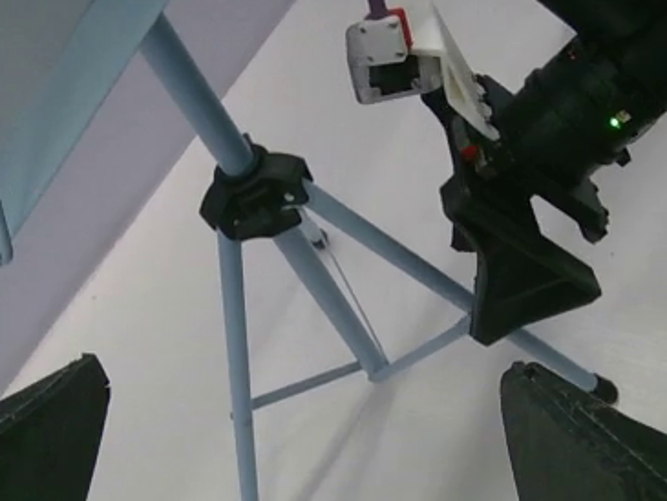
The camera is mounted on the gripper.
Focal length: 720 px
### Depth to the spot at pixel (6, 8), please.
8.3 inches

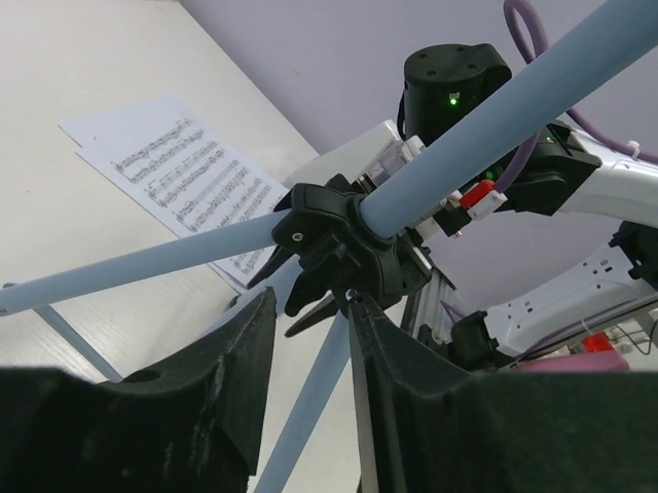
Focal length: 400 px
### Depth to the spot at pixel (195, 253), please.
7.7 inches

